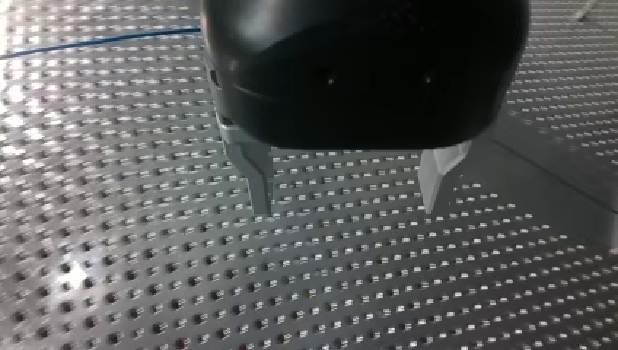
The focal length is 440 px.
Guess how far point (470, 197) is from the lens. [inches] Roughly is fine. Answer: Roughly 17 inches
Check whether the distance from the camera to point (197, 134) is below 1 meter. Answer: Yes
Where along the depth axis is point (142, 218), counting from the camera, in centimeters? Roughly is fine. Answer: Roughly 35 centimeters
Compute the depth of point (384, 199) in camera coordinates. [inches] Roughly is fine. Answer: Roughly 16 inches
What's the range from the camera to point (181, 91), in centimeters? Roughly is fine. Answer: Roughly 42 centimeters
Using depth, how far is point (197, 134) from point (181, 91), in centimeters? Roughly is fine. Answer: Roughly 5 centimeters
